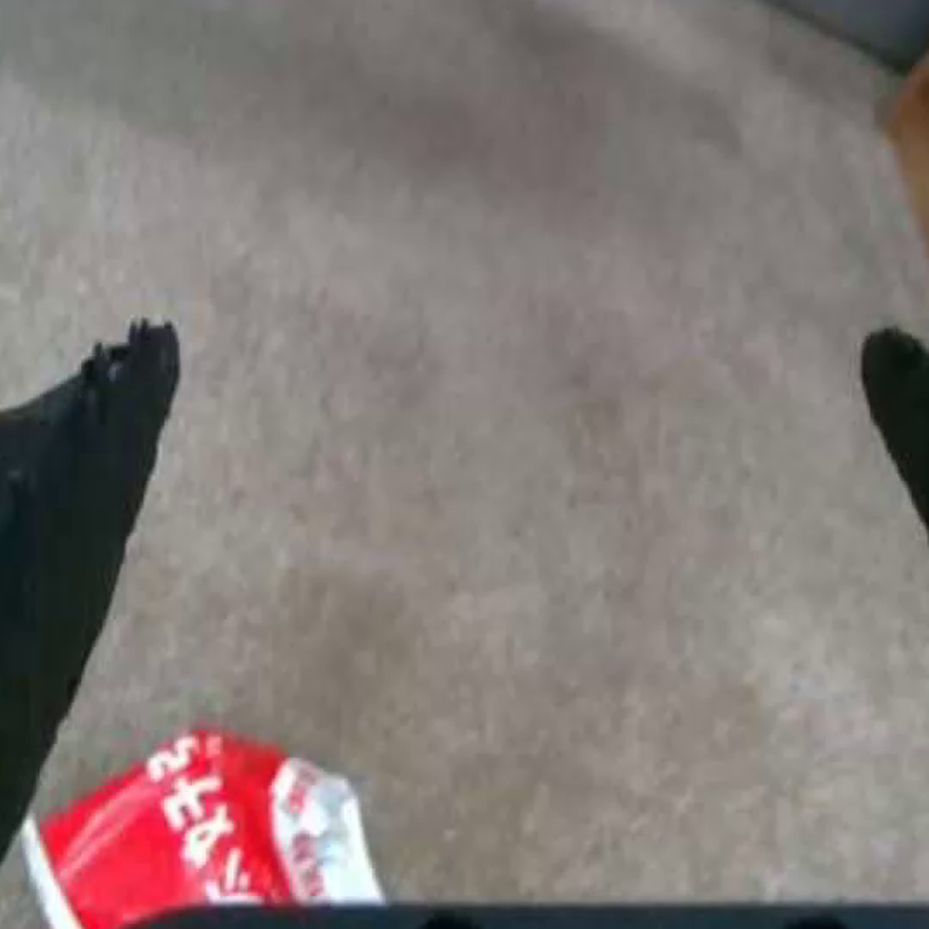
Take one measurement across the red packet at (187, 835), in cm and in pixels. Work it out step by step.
Real size ≈ 10.5 cm
Endpoints: (30, 867), (357, 801)
Size in pixels = √((357 - 30)² + (867 - 801)²) = 334 px
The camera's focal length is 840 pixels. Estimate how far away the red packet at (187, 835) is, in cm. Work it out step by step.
Depth = focal length × real size / size in pixels = 840 × 10.5 / 334 = 26.4 cm
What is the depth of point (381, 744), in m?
0.337
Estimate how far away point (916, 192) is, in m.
0.740
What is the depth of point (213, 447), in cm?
36.1
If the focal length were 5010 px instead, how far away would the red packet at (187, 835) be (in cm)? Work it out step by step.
Depth = focal length × real size / size in pixels = 5010 × 10.5 / 334 = 157.5 cm
